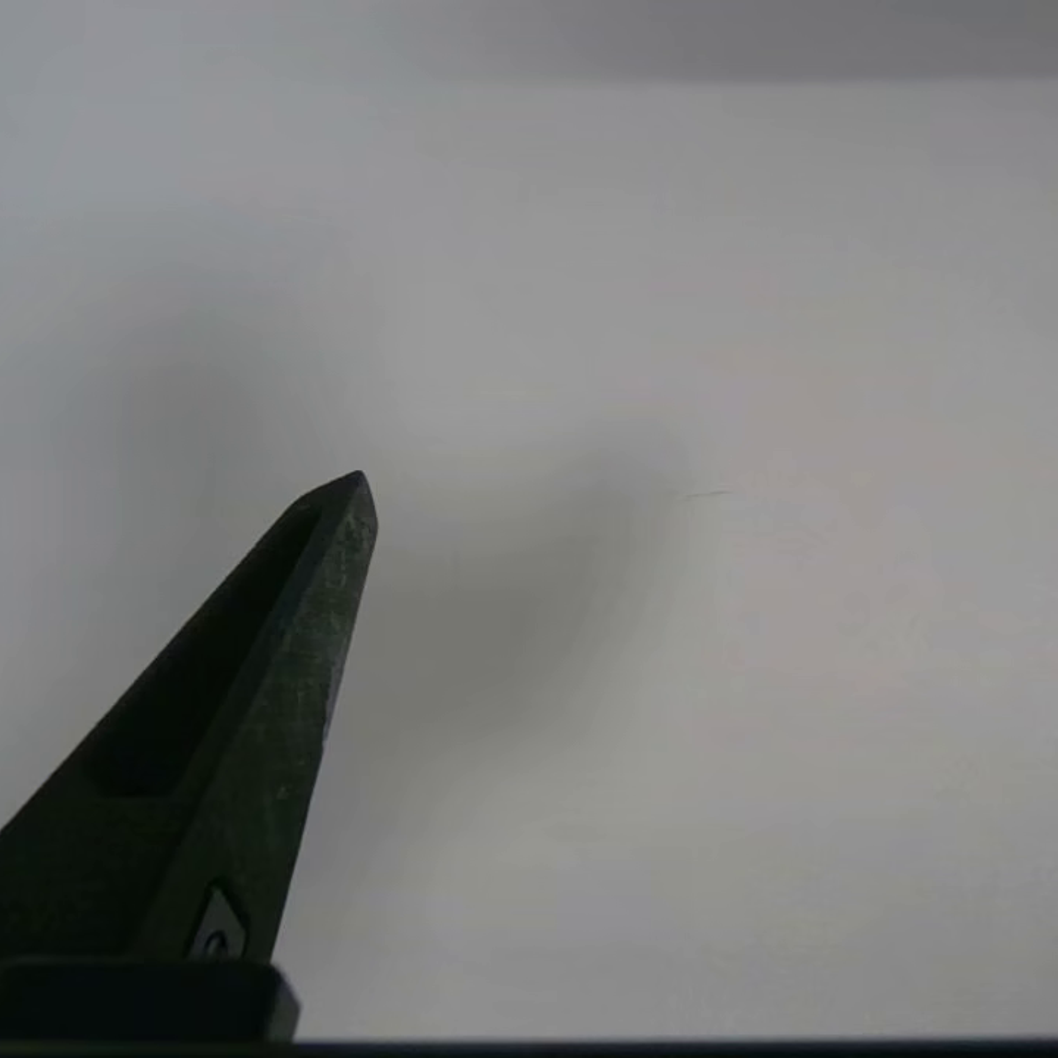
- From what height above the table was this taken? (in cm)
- The camera is at 25.6 centimeters.
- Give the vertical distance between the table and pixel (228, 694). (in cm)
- Its height is 17.3 centimeters.
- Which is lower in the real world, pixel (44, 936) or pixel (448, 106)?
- Pixel (448, 106) is lower.
